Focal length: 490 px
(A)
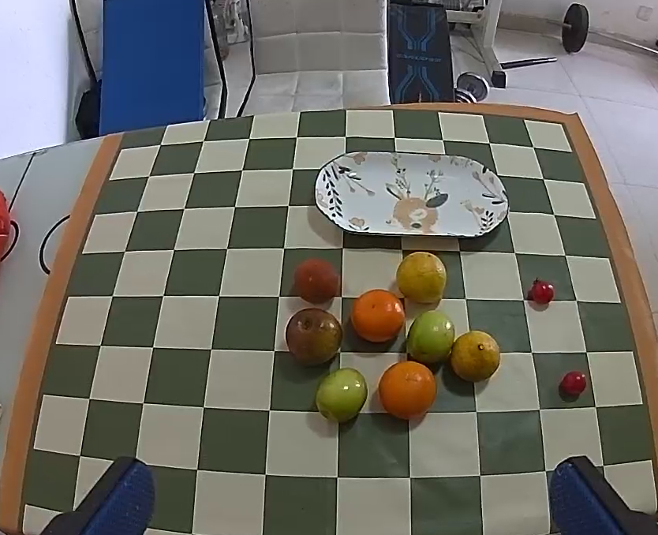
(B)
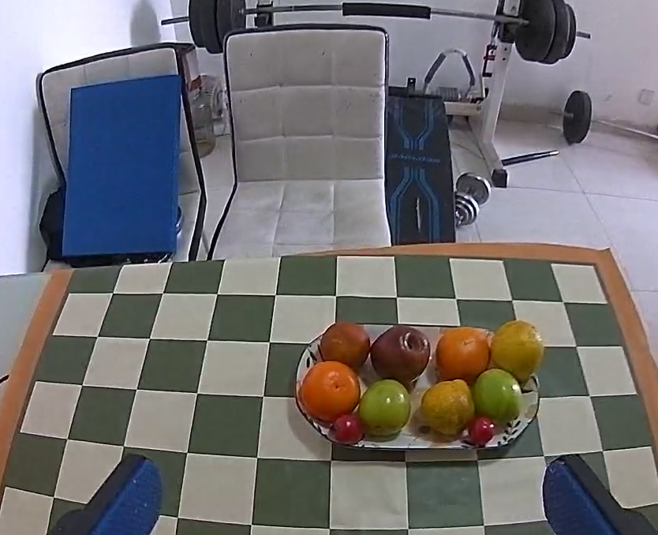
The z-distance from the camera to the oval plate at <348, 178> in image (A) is 708 millimeters.
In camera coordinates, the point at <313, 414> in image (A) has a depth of 528 millimeters.
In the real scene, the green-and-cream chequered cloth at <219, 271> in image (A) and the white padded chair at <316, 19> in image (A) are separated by 952 millimeters, point to point.
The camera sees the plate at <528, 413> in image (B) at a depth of 484 millimeters.
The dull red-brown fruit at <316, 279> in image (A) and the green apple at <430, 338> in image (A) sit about 149 millimeters from each other.
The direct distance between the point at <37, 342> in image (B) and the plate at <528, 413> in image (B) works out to 644 millimeters.
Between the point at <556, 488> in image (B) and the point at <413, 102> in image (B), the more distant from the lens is the point at <413, 102> in image (B).
